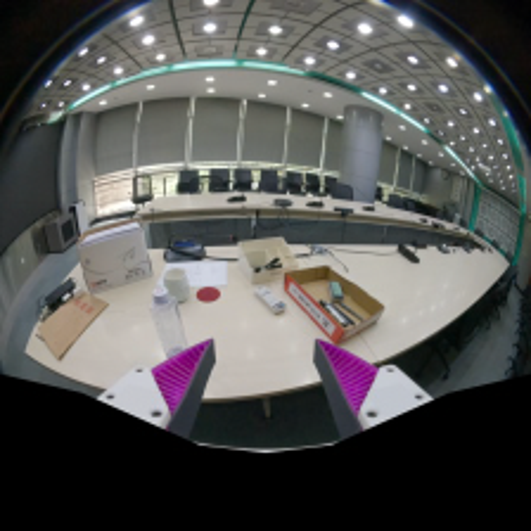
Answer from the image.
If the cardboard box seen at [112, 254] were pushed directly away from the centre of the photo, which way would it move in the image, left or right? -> Left.
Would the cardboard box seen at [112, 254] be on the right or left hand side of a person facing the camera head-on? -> Right.
